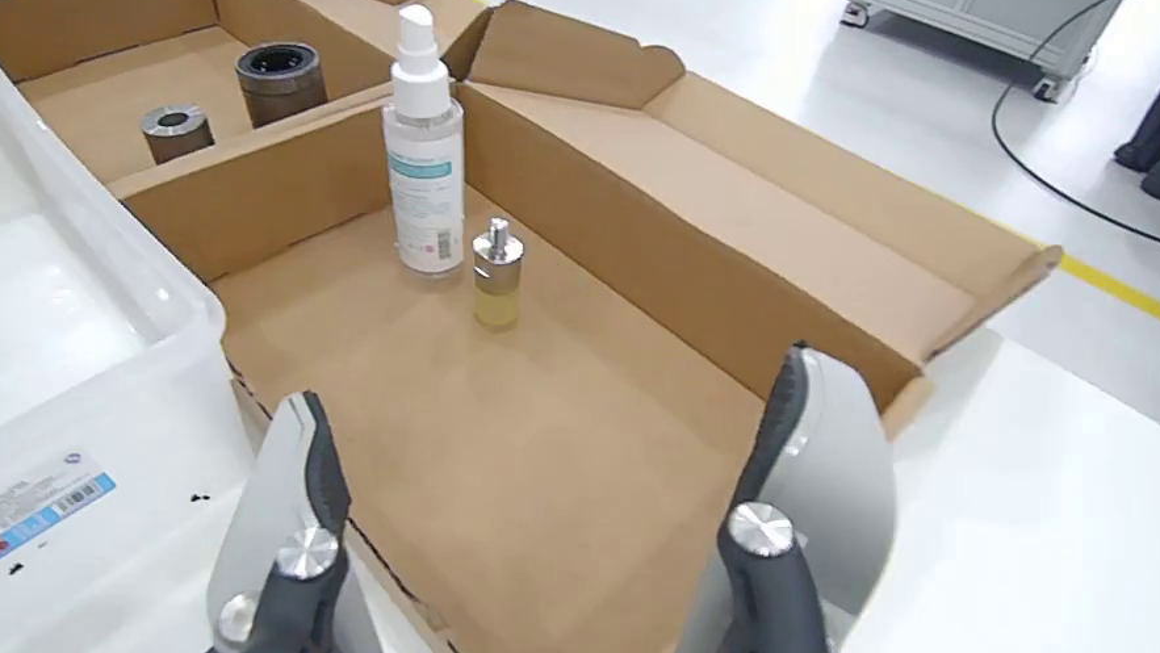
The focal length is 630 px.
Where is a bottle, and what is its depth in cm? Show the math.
Location: (423, 121)
Endpoints: (411, 5), (438, 274)
Size in the image = √((438 - 411)² + (274 - 5)²) = 270 px
True size ≈ 13.9 cm
Distance from the camera = focal length × true size / size in the image = 630 × 13.9 / 270 = 32.4 cm
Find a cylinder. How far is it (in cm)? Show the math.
Location: (283, 82)
Endpoints: (242, 91), (320, 68)
Size in the image = √((320 - 242)² + (91 - 68)²) = 81 px
True size ≈ 4.9 cm
Distance from the camera = focal length × true size / size in the image = 630 × 4.9 / 81 = 38.1 cm
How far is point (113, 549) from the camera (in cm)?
24.2
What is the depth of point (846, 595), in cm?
8.8
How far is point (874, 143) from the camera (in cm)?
187.9
